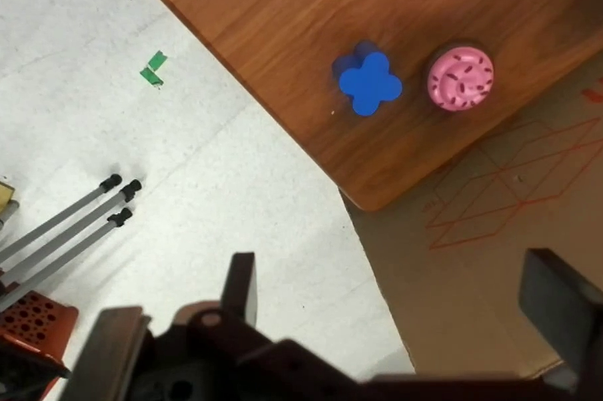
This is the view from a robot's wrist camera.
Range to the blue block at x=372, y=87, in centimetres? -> Its depth is about 32.5 cm.
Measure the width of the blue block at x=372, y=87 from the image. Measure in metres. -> Roughly 0.035 m.
